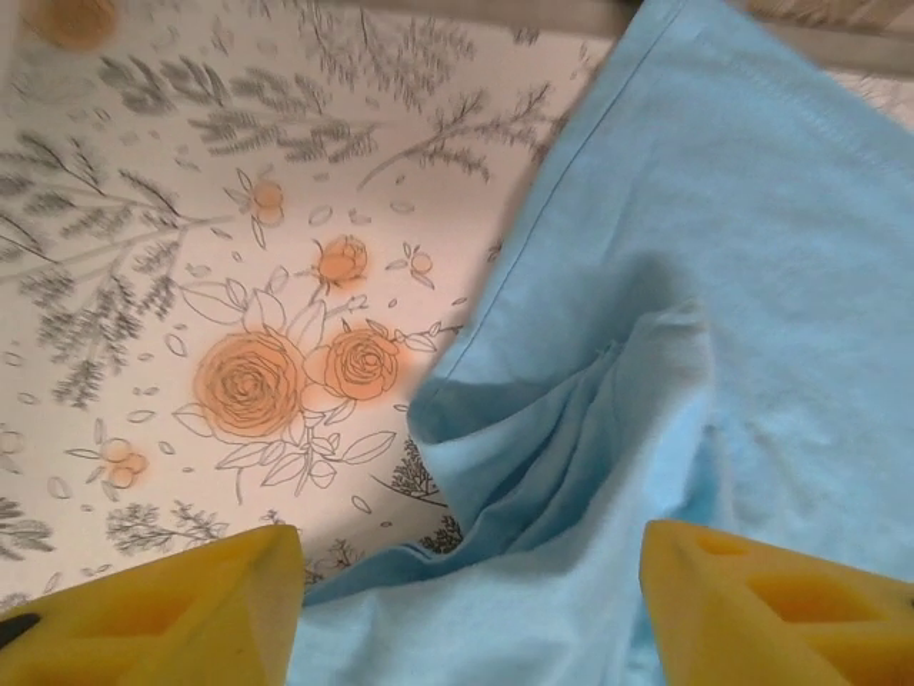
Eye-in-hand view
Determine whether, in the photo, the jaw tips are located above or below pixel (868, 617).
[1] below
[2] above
2
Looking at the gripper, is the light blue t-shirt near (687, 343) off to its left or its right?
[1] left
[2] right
2
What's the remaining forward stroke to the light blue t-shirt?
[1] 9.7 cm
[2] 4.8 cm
1
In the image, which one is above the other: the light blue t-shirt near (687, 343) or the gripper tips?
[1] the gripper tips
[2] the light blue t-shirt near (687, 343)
2
